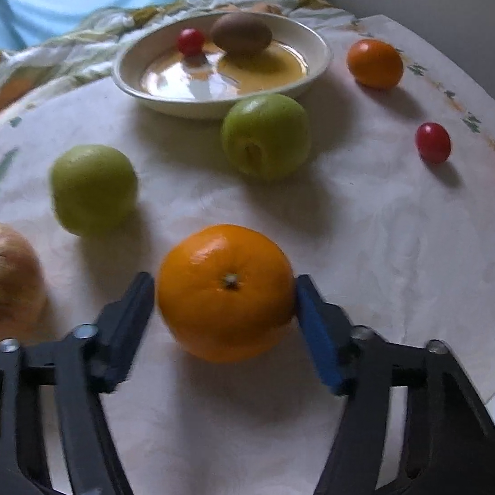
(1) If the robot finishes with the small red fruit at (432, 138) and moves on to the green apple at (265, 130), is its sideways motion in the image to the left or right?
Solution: left
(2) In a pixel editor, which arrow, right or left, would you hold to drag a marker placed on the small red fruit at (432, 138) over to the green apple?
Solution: left
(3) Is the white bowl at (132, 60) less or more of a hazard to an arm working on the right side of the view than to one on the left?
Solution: less
